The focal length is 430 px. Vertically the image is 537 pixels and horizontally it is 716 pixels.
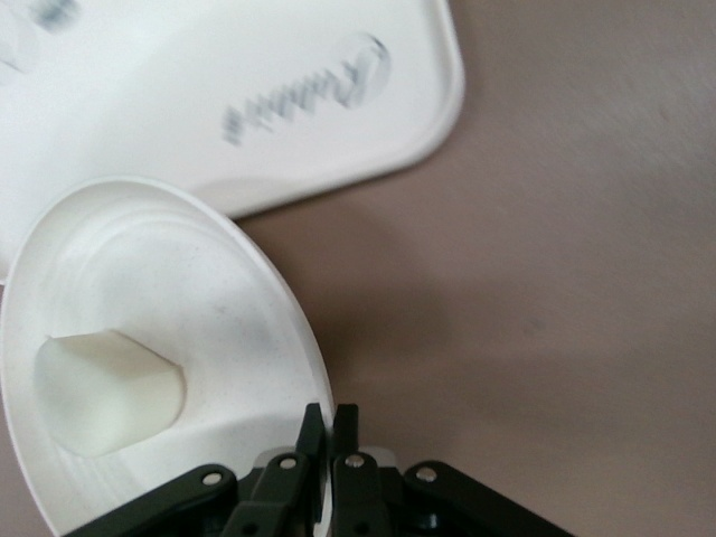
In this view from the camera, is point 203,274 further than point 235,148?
No

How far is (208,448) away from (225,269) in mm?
85

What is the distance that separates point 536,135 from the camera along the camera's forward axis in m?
0.175

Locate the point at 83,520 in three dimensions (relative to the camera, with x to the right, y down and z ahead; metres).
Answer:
(-0.135, 0.122, 0.209)

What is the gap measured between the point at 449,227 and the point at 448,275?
0.069ft

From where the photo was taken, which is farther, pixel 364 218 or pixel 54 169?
pixel 54 169

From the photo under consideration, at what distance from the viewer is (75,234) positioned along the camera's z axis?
19.6cm

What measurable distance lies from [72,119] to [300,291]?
0.164m

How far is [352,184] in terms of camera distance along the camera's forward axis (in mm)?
200

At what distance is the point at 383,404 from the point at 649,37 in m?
0.185

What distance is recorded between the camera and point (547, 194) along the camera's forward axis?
176mm

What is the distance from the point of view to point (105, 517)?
0.314 feet

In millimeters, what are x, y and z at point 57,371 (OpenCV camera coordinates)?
(-130, 44, 184)

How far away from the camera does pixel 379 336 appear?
203mm

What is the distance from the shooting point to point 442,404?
0.197m

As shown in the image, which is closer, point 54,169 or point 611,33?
point 611,33

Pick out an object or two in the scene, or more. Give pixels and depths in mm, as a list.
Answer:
- bun (107, 392): 179 mm
- tray (223, 101): 213 mm
- plate (223, 302): 183 mm

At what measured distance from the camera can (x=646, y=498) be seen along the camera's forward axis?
0.577ft
